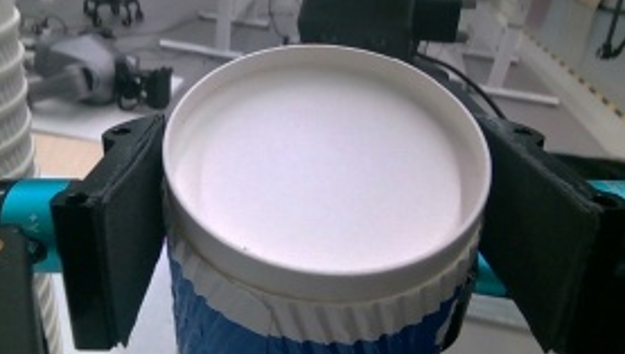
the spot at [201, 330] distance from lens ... 8.5 cm.
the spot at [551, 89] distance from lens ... 295.9 cm.
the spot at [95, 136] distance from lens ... 171.3 cm.
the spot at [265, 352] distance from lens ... 8.0 cm.
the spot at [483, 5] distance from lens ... 313.4 cm.
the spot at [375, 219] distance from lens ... 8.3 cm.
